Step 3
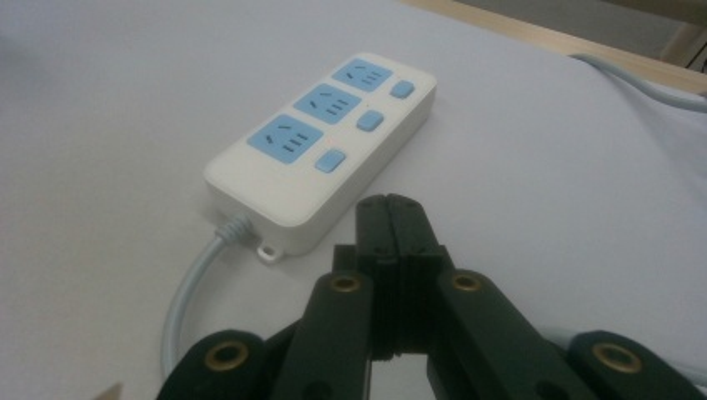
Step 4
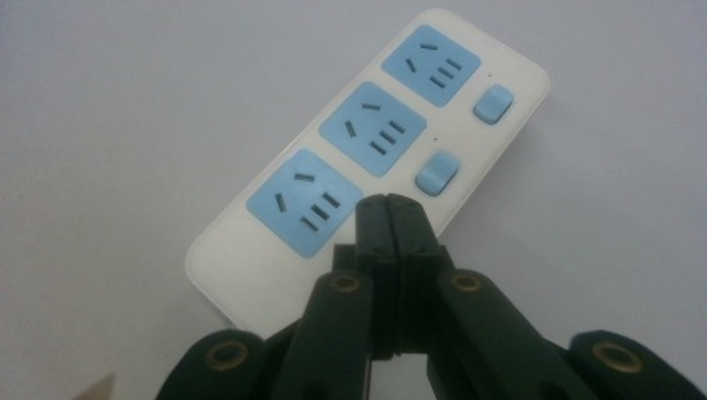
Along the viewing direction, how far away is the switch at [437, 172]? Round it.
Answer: Estimated at 0.14 m.
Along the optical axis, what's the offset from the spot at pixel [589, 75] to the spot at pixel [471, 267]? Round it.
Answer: Looks like -0.03 m.
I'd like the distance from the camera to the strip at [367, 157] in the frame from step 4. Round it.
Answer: Looks like 0.15 m.
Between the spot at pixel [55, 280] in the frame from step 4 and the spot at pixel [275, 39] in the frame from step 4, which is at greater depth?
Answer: The spot at pixel [275, 39] in the frame from step 4 is the farther one.
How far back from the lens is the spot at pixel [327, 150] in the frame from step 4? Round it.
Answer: The spot at pixel [327, 150] in the frame from step 4 sits about 0.15 m away.
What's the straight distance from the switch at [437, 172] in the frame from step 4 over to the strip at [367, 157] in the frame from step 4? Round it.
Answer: About 0.03 m apart.
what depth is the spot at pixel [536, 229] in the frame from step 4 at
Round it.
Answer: 0.17 m.
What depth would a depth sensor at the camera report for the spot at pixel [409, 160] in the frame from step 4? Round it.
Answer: Maybe 0.15 m.
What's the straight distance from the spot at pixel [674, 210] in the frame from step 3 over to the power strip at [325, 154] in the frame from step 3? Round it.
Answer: Close to 0.22 m.
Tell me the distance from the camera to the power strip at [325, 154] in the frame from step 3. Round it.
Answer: The depth is 0.21 m.
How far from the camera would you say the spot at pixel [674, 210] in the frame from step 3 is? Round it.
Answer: Roughly 0.23 m.
